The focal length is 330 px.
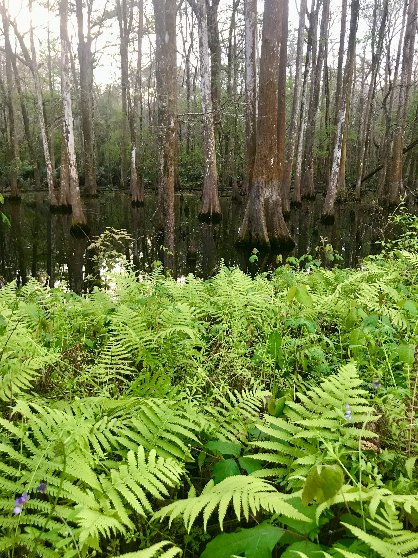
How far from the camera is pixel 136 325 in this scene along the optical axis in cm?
226

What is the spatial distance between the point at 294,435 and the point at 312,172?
24.8m

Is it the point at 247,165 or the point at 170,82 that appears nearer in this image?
the point at 170,82

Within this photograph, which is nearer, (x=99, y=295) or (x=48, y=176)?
(x=99, y=295)

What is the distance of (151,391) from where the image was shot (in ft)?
5.42

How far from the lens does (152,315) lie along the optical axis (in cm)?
261

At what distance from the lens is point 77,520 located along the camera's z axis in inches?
35.9

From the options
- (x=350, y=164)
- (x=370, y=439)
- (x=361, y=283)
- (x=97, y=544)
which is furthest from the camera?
(x=350, y=164)

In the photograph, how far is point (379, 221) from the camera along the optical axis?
50.4ft

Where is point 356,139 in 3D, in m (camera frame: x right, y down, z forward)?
(14.92, -14.17, 33.00)

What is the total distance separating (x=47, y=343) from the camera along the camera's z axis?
243cm

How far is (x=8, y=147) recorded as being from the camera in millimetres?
26875

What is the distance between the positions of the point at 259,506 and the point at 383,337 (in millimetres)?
1493

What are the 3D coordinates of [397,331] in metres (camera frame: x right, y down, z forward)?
(1.39, 0.39, 2.40)

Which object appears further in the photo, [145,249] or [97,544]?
[145,249]

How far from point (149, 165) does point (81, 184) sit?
6.88 metres

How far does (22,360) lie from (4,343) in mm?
201

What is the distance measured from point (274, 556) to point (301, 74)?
21815 mm

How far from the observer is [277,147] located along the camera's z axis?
39.8 ft

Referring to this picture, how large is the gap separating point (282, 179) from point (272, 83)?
6854mm

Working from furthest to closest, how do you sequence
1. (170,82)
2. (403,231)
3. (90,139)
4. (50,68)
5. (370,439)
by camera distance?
(50,68) → (90,139) → (403,231) → (170,82) → (370,439)

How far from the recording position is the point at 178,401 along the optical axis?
152 centimetres

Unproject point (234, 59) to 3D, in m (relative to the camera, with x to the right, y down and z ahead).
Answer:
(1.64, -13.97, 20.77)
